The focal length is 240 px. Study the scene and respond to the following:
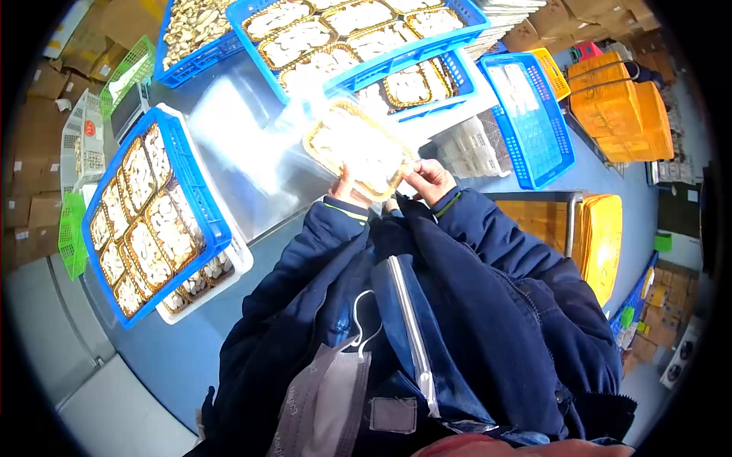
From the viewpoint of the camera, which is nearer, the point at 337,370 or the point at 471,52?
the point at 337,370

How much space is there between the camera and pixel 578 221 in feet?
1.946

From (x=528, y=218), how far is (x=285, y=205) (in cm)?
104.6

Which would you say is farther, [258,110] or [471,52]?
[471,52]

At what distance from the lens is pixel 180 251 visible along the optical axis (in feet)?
1.420

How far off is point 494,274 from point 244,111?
671 millimetres

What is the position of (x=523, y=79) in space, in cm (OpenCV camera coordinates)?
(78.7, -68.0, 76.4)

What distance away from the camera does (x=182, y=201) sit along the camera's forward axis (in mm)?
436

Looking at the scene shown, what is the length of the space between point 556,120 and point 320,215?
3.986ft

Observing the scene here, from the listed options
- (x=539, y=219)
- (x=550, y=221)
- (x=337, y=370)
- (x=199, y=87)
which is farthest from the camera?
(x=539, y=219)

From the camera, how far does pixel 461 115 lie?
60.3 centimetres

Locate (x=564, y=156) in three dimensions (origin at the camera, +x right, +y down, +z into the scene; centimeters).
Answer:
(105.3, -33.1, 82.4)

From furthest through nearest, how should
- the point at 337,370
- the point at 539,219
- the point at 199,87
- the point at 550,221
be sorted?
the point at 539,219, the point at 550,221, the point at 199,87, the point at 337,370

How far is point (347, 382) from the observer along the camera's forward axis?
144 millimetres

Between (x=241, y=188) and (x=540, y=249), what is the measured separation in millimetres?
687

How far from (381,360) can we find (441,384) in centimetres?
5.4

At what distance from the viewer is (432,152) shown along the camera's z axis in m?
1.384

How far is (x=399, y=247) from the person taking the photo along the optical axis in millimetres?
400

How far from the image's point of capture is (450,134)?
1.092 meters

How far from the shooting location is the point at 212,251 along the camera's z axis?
0.405m

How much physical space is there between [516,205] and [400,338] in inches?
42.73

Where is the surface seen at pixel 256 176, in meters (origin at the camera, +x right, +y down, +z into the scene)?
(-0.273, -0.117, 0.573)

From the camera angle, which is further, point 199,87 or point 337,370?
point 199,87
